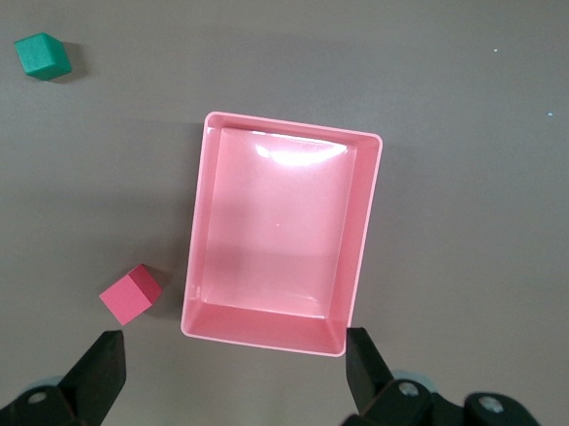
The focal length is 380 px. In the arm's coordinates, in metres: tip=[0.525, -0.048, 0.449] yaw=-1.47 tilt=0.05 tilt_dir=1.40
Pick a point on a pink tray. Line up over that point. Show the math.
Pink tray: at (284, 196)
Spot straight below the gripper: (263, 206)
Gap right in the picture ≈ 0.035 m
Gap up in the picture ≈ 0.017 m
Picture right, in the arm's axes = (cos(yaw), sin(yaw)) = (cos(-1.47), sin(-1.47)) = (0.101, -0.995)
Picture up, in the arm's axes = (-sin(yaw), cos(yaw)) = (0.995, 0.101)
Move = gap right × picture right + gap up × picture up = 0.035 × (0.101, -0.995) + 0.017 × (0.995, 0.101) = (0.020, -0.033) m
New position = tip + move = (0.525, -0.048) + (0.020, -0.033) = (0.545, -0.081) m
Length of the move = √(0.020² + (-0.033)²) = 0.039 m
Lined up to begin with (within 0.02 m)? 0.039 ≥ 0.02, so no
